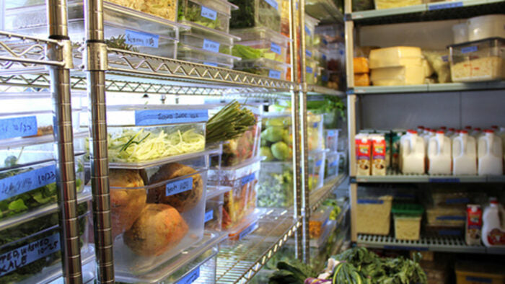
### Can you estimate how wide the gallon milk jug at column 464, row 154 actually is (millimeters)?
137 mm.

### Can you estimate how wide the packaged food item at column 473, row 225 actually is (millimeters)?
96 mm.

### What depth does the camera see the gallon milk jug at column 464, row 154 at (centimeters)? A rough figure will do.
347 cm.

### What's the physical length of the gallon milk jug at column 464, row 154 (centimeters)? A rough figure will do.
25 cm.

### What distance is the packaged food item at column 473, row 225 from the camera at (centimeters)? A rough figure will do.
350 cm.

